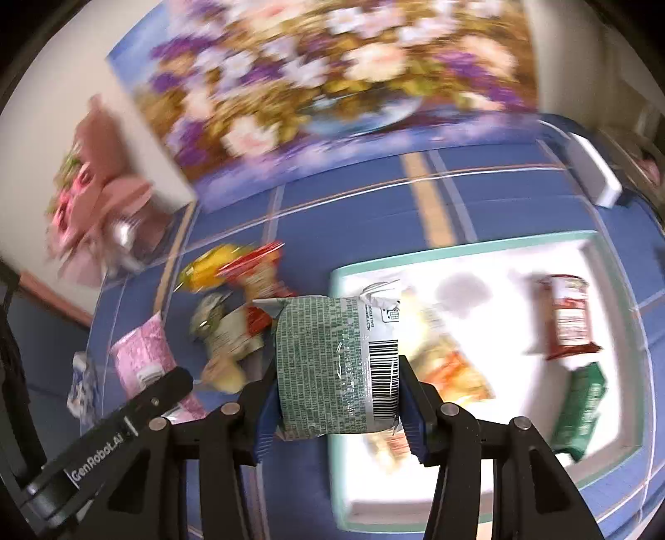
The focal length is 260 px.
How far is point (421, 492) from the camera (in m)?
0.149
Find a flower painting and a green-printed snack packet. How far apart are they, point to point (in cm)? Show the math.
Flower painting: at (239, 85), depth: about 23.5 cm
Green-printed snack packet: at (336, 347), depth: about 8.9 cm
Offset in the image plane: about 31.9 cm
Depth offset = 23.5 - 8.9 = 14.6 cm
Distance = sqrt(offset in the image plane^2 + depth offset^2) = sqrt(31.9^2 + 14.6^2) = 35.1 cm
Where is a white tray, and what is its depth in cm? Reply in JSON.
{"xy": [486, 285], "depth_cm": 20.5}
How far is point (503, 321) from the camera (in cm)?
18.7
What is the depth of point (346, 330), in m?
0.090
